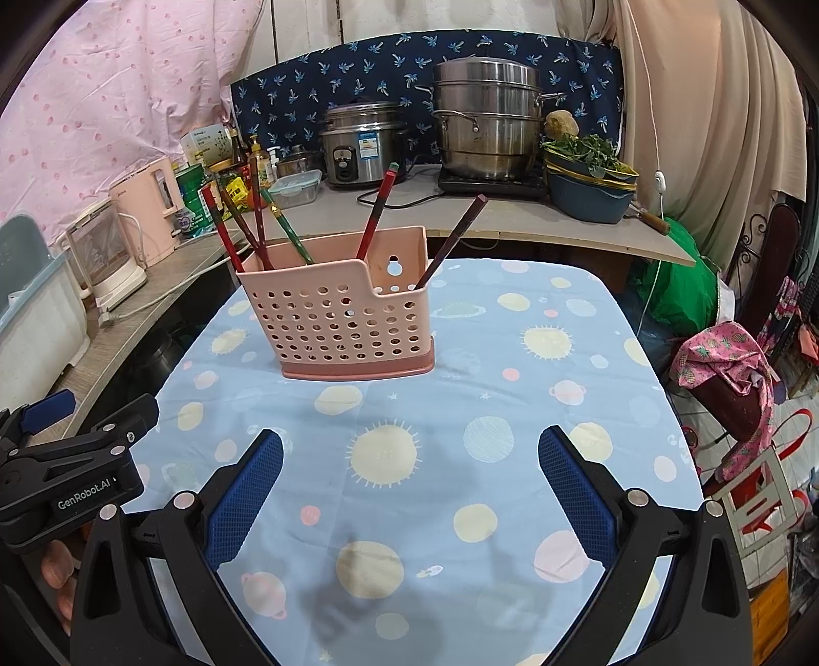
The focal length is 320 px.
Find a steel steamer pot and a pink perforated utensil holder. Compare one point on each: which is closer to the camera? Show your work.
Steel steamer pot: at (487, 114), depth ≈ 56.6 cm
Pink perforated utensil holder: at (339, 317), depth ≈ 30.0 cm
Depths: 30.0 < 56.6
Closer: pink perforated utensil holder
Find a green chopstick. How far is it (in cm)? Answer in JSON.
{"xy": [274, 209], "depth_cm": 28.9}
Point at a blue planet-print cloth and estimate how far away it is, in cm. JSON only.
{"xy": [410, 533], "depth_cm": 22.3}
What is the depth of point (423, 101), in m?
0.850
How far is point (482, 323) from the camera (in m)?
0.406
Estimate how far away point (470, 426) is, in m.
0.292
